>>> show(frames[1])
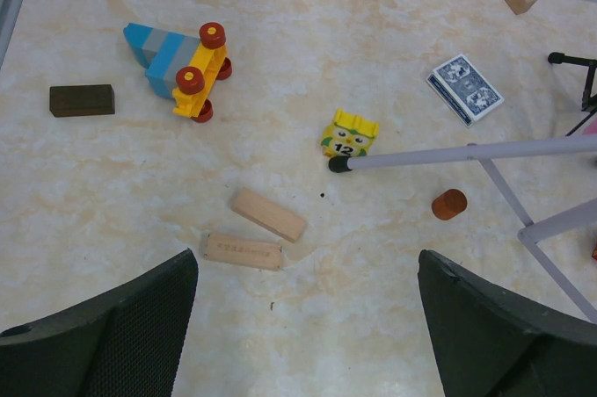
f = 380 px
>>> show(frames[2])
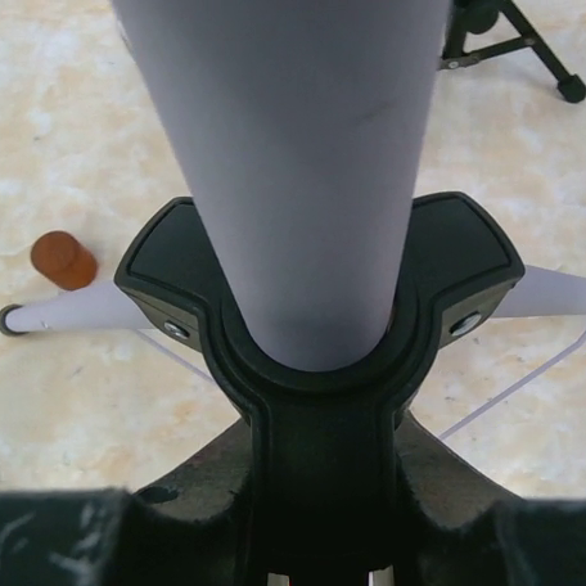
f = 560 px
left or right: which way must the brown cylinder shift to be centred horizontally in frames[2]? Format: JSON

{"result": "right"}

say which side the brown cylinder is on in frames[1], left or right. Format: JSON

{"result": "right"}

